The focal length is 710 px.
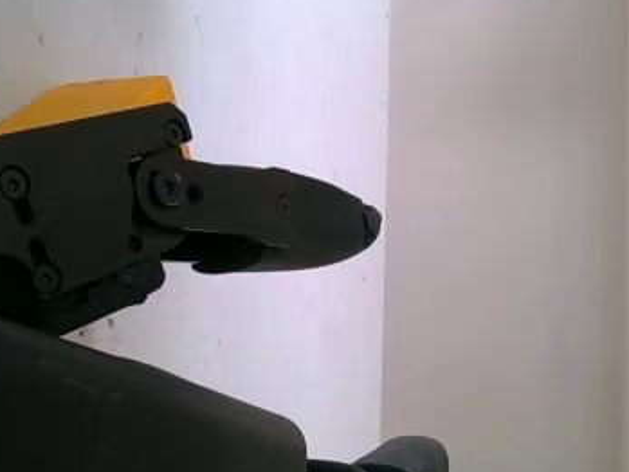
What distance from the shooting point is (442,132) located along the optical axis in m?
0.913

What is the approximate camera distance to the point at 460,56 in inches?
36.23

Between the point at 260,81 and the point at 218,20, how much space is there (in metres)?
0.061

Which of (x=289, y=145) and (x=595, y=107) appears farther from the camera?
(x=595, y=107)

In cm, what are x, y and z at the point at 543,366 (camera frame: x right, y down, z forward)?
(26.6, 15.3, 85.2)

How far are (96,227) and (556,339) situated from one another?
32.72 inches

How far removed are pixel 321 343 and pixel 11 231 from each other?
48.6 centimetres

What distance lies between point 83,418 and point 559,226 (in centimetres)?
86.1

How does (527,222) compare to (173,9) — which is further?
(527,222)

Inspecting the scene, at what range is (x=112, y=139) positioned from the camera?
0.093 m

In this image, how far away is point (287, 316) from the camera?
0.481 metres

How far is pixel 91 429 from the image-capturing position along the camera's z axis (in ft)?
0.216

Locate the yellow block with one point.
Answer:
(89, 101)

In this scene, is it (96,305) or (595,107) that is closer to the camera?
(96,305)

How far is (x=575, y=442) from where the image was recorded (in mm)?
834

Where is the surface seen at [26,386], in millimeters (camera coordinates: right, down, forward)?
(-26, 14, 61)

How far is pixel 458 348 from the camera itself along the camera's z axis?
880mm

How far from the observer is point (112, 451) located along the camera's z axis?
0.067 m
